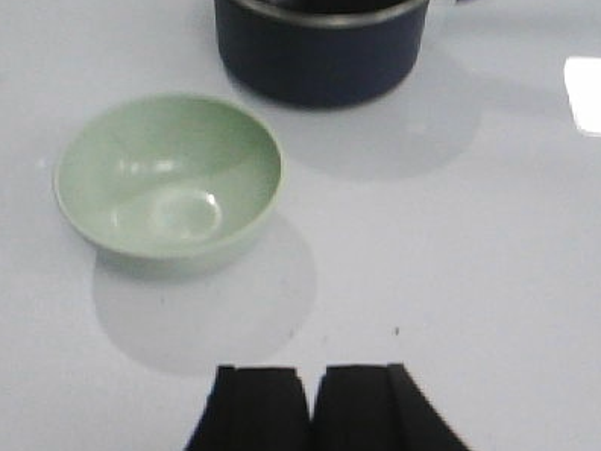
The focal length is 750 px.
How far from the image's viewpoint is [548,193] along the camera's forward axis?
52.0 centimetres

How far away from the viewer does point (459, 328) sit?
17.69 inches

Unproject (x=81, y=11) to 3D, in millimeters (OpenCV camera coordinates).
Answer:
(-183, -179, 626)

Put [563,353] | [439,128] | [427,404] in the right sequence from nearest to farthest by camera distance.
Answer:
[427,404] → [563,353] → [439,128]

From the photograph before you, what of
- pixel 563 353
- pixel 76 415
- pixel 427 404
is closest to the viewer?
pixel 427 404

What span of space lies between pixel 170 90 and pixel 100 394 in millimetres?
252

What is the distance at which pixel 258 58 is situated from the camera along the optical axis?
0.54 m

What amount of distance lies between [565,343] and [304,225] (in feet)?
0.58

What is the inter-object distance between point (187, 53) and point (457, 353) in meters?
0.32

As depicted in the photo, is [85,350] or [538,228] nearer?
[85,350]

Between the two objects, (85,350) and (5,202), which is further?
(5,202)

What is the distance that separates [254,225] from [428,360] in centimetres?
12.8

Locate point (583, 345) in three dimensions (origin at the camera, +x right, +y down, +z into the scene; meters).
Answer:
(0.168, 0.071, 0.446)

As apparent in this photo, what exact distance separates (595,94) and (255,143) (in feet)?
0.93

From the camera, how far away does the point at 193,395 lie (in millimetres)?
416

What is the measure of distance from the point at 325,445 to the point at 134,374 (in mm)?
344

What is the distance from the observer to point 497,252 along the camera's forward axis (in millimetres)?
486

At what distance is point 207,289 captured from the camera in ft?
1.51

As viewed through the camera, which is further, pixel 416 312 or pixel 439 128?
pixel 439 128

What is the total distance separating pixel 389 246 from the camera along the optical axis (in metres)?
0.49

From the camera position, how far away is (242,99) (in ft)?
1.87

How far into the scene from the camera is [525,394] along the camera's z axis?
42.5 cm

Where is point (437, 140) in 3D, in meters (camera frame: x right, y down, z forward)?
(0.101, -0.062, 0.549)
